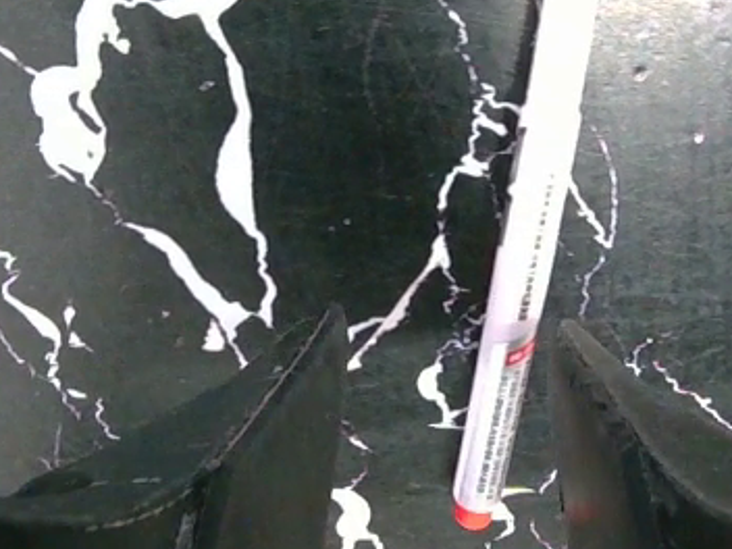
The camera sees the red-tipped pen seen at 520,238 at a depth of 141 mm.
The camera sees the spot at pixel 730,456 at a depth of 81 mm.
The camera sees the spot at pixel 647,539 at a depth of 74 mm.
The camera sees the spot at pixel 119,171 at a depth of 145 mm.
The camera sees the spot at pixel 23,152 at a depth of 143 mm.
